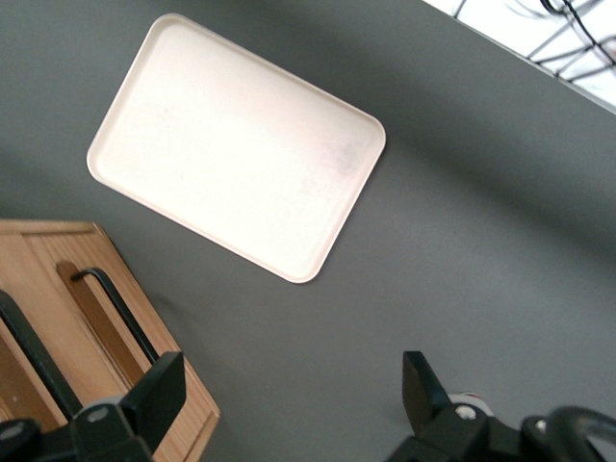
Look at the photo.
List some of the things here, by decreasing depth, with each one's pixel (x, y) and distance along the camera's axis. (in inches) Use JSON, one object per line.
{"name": "white rectangular tray", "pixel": [205, 133], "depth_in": 21.5}
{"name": "wooden drawer box", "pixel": [32, 253], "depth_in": 15.2}

